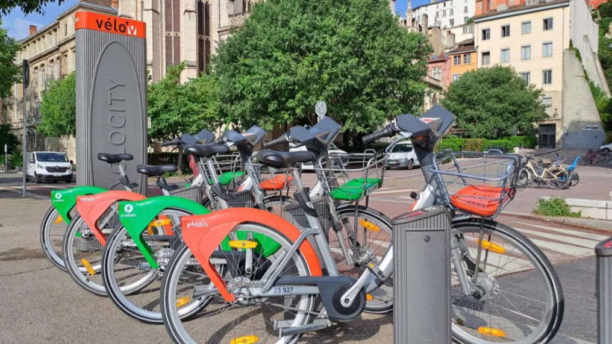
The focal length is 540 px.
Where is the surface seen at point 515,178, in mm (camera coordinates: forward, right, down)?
(2972, 1153, 33)

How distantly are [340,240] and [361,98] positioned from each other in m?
25.5

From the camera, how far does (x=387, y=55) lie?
2879cm

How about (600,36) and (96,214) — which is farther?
(600,36)

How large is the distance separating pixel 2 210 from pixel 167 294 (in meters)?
10.4

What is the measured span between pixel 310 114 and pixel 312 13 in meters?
5.51

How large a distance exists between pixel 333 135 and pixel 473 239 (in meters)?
1.20

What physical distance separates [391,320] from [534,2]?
215 ft

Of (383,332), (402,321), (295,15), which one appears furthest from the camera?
(295,15)

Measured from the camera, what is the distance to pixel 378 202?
43.1 feet

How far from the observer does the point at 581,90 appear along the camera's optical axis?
188ft

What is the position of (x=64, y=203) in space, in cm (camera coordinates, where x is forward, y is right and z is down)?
(516, -232, 30)

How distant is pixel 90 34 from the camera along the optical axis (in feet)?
22.1

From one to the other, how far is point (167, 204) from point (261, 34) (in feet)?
87.2

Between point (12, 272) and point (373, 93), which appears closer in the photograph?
point (12, 272)

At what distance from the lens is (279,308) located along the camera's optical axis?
11.0 ft

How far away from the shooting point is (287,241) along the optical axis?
3.16m

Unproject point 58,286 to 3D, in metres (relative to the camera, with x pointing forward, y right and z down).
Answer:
(5.05, -2.33, 1.08)

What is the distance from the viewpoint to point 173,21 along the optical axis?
47.0 metres

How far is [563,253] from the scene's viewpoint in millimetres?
6785

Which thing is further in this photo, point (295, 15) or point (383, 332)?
point (295, 15)

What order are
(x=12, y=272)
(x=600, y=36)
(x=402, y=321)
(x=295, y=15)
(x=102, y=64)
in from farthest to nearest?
1. (x=600, y=36)
2. (x=295, y=15)
3. (x=102, y=64)
4. (x=12, y=272)
5. (x=402, y=321)

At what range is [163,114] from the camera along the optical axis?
28.9 meters
